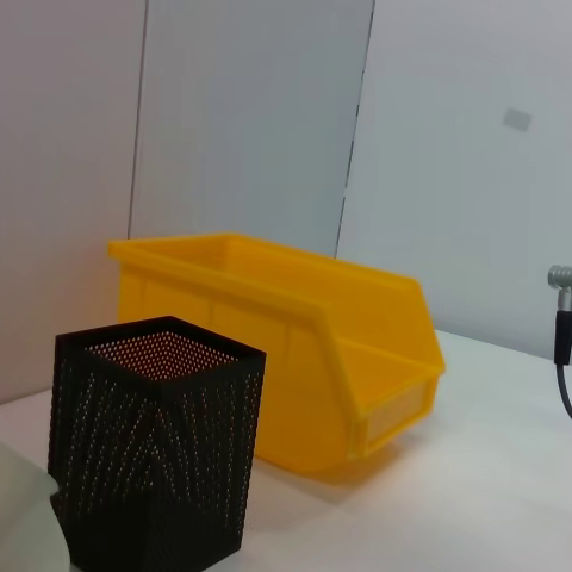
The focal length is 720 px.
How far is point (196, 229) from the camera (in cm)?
67.6
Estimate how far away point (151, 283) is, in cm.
51.0
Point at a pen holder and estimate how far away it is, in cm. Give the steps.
Pixel: (153, 447)
Edge pixels: (49, 439), (253, 452)
Apparent size = √((253 - 49)² + (452 - 439)²) = 204 px
True size ≈ 9.8 cm
Depth = focal length × true size / apparent size = 720 × 9.8 / 204 = 34.6 cm
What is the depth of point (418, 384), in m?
0.518
